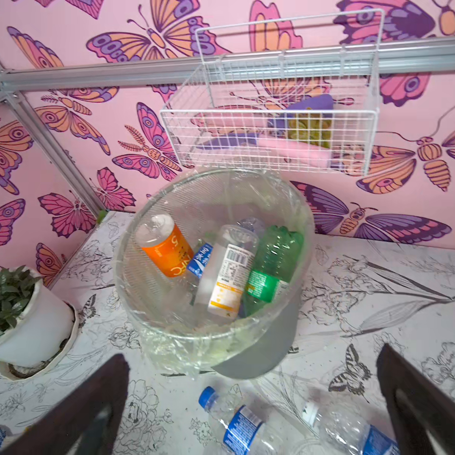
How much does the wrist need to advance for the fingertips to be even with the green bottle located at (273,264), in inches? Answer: approximately 8.7 in
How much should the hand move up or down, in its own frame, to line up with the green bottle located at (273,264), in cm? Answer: down by 11.1 cm
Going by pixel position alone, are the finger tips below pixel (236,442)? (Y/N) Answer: N
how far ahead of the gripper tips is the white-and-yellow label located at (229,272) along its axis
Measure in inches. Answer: approximately 8.0 in
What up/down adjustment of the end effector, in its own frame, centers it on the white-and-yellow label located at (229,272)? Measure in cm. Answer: down by 11.0 cm
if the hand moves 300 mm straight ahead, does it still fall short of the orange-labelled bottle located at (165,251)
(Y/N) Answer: N
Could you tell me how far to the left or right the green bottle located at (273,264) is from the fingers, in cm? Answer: right by 2.5 cm
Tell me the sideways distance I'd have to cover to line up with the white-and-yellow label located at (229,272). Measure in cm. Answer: left by 3.2 cm
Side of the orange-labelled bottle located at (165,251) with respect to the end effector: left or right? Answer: left
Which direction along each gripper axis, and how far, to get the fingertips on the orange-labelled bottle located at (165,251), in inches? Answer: left by 4.9 in, then down by 4.2 in, then forward by 9.6 in
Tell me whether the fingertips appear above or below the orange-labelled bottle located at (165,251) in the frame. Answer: below
